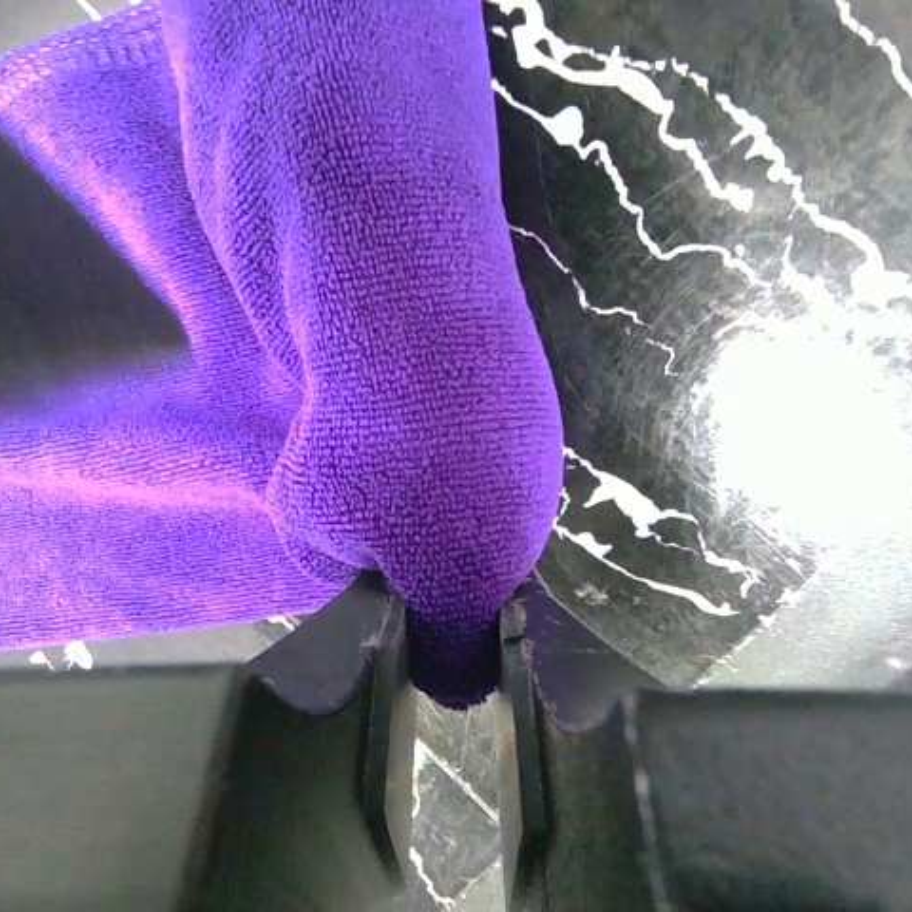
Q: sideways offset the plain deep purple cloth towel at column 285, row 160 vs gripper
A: 2.7 centimeters left
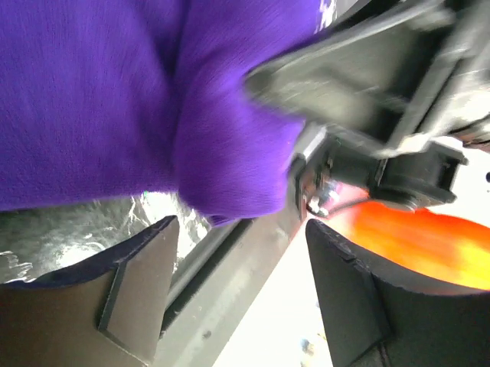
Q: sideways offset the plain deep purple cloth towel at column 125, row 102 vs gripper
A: 5.6 centimeters left
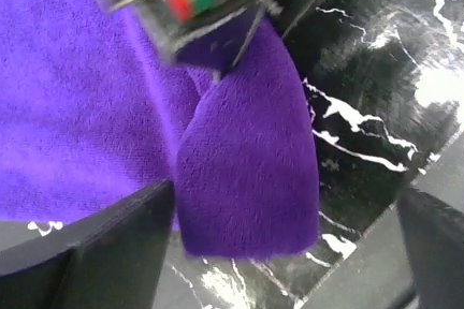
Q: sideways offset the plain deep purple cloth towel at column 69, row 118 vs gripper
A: 9.8 centimeters left
